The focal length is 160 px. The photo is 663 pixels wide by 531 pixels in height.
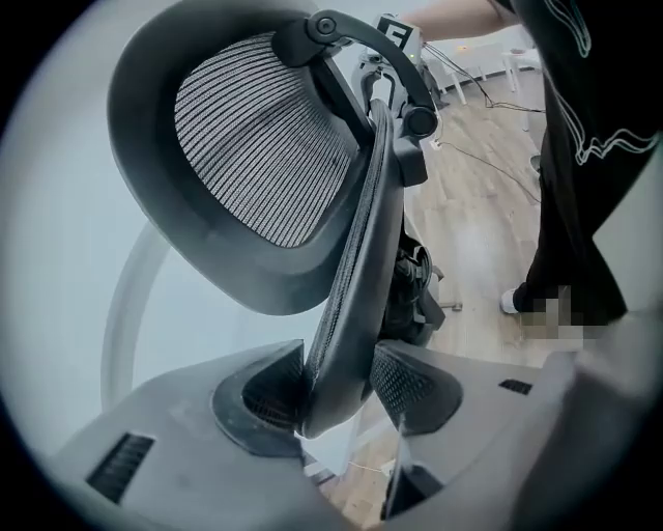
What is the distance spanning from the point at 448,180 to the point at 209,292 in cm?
208.0

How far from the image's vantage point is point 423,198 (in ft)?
4.14

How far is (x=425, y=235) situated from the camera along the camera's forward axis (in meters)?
1.12

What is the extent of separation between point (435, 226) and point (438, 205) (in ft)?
0.70

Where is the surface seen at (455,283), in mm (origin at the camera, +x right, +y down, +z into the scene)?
(777, 120, 849)

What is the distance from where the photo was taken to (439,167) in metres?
1.24

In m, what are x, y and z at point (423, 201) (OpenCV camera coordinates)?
(0.814, -0.574, 1.251)

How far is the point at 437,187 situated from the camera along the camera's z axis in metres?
1.19

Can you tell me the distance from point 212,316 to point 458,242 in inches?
67.83

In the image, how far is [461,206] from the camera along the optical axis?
978 millimetres

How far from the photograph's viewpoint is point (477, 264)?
0.79 metres

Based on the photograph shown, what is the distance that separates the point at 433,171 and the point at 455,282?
116.0 cm

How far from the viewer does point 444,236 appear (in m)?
1.01

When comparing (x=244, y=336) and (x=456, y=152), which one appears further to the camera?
(x=456, y=152)

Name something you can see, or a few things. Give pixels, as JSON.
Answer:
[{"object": "headrest", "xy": [260, 157]}]

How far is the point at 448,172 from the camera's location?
1158 mm

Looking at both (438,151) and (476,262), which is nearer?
(476,262)
